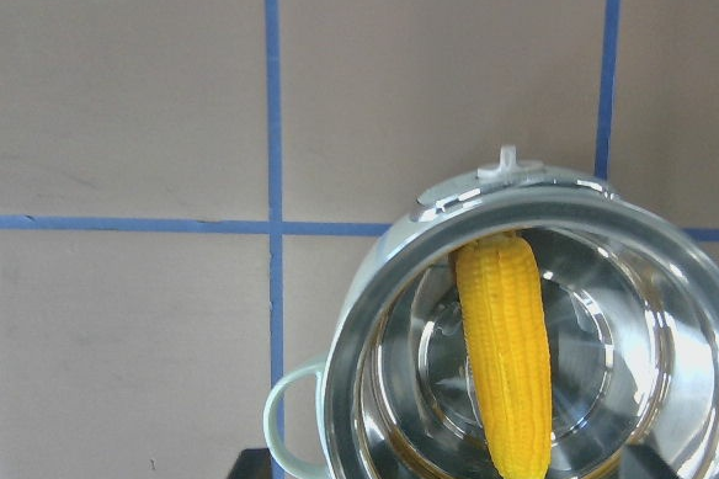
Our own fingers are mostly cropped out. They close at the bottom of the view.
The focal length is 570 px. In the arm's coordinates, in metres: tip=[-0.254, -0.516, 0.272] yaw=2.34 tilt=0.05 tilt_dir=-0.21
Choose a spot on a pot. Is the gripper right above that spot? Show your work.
Pot: at (660, 366)
Where the gripper would land: (429, 295)
Offset right in the image ≈ 0.150 m
Offset up in the image ≈ -0.044 m
Image right, in the arm's axes = (cos(yaw), sin(yaw)) = (cos(2.34), sin(2.34)) = (-0.696, 0.718)
Image up, in the arm's axes = (-sin(yaw), cos(yaw)) = (-0.718, -0.696)
Move = offset right × image right + offset up × image up = 0.150 × (-0.696, 0.718) + (-0.044) × (-0.718, -0.696) = (-0.073, 0.138) m
Target = tip + move = (-0.254, -0.516) + (-0.073, 0.138) = (-0.327, -0.378) m
Distance to move = √((-0.073)² + 0.138²) = 0.156 m
Lined up (within 0.02 m)? 0.156 ≥ 0.02, so no
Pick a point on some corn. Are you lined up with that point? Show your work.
Corn: at (496, 267)
Where the gripper would land: (429, 295)
Offset right in the image ≈ 0.038 m
Offset up in the image ≈ 0.027 m
Image right, in the arm's axes = (cos(yaw), sin(yaw)) = (cos(2.34), sin(2.34)) = (-0.696, 0.718)
Image up, in the arm's axes = (-sin(yaw), cos(yaw)) = (-0.718, -0.696)
Move = offset right × image right + offset up × image up = 0.038 × (-0.696, 0.718) + 0.027 × (-0.718, -0.696) = (-0.046, 0.008) m
Target = tip + move = (-0.254, -0.516) + (-0.046, 0.008) = (-0.300, -0.508) m
Distance to move = √((-0.046)² + 0.008²) = 0.047 m
Lined up (within 0.02 m)? 0.047 ≥ 0.02, so no
